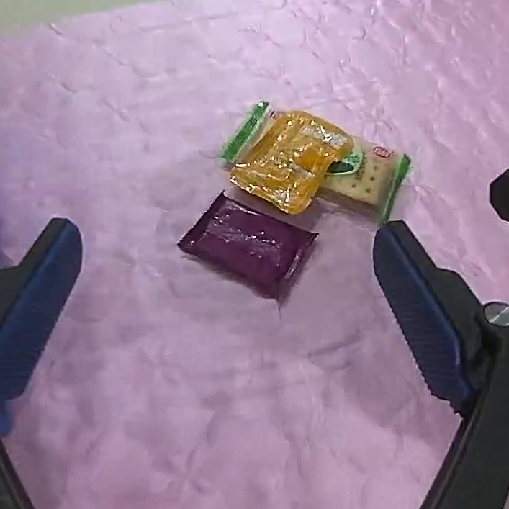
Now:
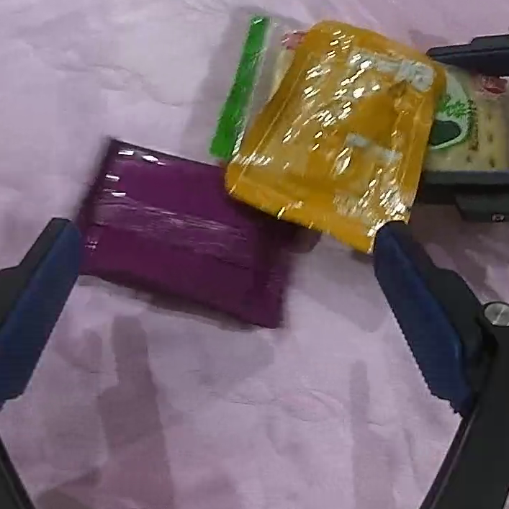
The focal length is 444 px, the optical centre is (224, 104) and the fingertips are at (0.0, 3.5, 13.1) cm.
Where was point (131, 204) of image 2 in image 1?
[224, 226]
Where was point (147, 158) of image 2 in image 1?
[241, 209]
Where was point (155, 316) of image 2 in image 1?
[219, 281]
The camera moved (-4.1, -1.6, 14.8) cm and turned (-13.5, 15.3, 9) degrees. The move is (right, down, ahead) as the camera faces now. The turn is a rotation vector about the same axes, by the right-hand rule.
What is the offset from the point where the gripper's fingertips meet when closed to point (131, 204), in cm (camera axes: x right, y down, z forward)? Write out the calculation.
Same point in image 1: (224, 226)
Lens distortion: small
With the camera's turn undone = (224, 226) rotated by (13.5, -15.3, -9) degrees = (116, 128)
Shift in y = 128 - 204 = -76 px
Pixels from centre = 128 - 104 = 24 px
Depth = (focal length * move down - pixels from centre * move ahead) / shift = (444 * (-1.6) - 24 * 14.8) / (-76) = (-710.4 - 355.2) / (-76) = -1065.6 / (-76) = 14.0 cm
Right of the camera = (x - centre x) * depth / focal length = (131 - 224) * 14.0 / 444 = -2.9 cm
Down from the camera = (y - centre y) * depth / focal length = (204 - 104) * 14.0 / 444 = 3.2 cm
From the fingertips = (right, down, depth) - fingertips = (-2.9, 3.2, 14.0) - (0.0, 3.5, 13.1) = (-2.9, -0.3, 0.9) cm
Between the fingers? maybe
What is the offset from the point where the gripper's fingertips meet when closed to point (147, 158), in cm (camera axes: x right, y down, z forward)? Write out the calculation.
Same point in image 1: (241, 209)
Lens distortion: small
With the camera's turn undone = (241, 209) rotated by (13.5, -15.3, -9) degrees = (130, 109)
Shift in y = 109 - 158 = -49 px
Pixels from centre = 109 - 104 = 5 px
Depth = (focal length * move down - pixels from centre * move ahead) / shift = (444 * (-1.6) - 5 * 14.8) / (-49) = (-710.4 - 74) / (-49) = -784.4 / (-49) = 16.0 cm
Right of the camera = (x - centre x) * depth / focal length = (147 - 224) * 16.0 / 444 = -2.8 cm
Down from the camera = (y - centre y) * depth / focal length = (158 - 104) * 16.0 / 444 = 1.9 cm
From the fingertips = (right, down, depth) - fingertips = (-2.8, 1.9, 16.0) - (0.0, 3.5, 13.1) = (-2.8, -1.6, 2.9) cm
Between the fingers? no
